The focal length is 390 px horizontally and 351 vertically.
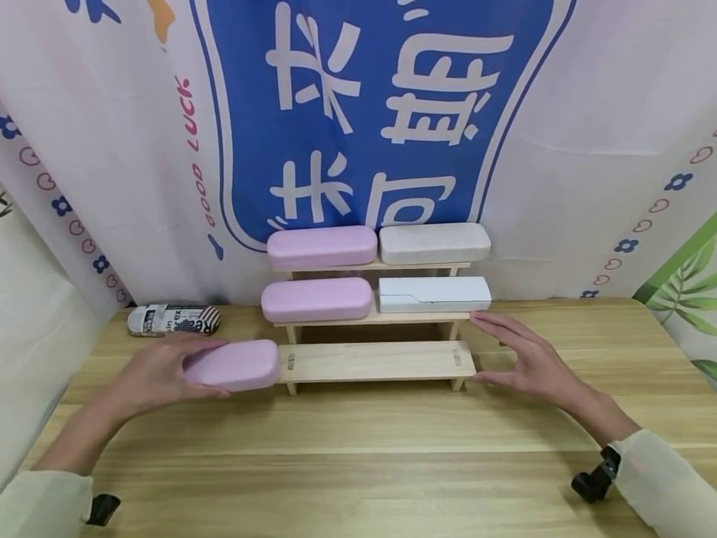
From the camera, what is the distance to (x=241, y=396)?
0.578 m

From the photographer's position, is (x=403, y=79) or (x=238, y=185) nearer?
(x=403, y=79)

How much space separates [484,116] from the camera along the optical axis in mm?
471

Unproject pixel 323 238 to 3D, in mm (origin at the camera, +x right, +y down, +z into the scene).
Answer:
(-52, -51, 572)

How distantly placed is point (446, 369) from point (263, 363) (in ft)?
0.874

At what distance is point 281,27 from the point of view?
0.396 m

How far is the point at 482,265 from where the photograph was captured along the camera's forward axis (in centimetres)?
66.2

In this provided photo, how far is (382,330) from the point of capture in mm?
705

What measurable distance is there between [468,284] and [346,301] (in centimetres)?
18.3

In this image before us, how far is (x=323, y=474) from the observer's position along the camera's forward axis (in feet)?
1.663

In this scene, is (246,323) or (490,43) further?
(246,323)

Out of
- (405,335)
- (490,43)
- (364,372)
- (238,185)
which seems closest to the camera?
(490,43)

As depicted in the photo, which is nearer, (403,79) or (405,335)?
(403,79)

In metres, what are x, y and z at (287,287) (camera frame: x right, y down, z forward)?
(-0.103, 0.030, 0.556)

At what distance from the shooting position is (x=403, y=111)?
0.425m

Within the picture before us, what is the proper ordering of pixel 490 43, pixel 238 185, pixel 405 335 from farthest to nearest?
1. pixel 405 335
2. pixel 238 185
3. pixel 490 43

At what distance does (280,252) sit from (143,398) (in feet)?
0.835

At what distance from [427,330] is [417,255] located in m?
0.209

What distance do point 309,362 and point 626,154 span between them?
0.526 metres

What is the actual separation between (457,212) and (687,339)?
449 mm

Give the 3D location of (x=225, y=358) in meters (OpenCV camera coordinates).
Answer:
(-0.173, 0.129, 0.500)

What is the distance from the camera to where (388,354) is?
23.60 inches

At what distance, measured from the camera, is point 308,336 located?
27.32 inches
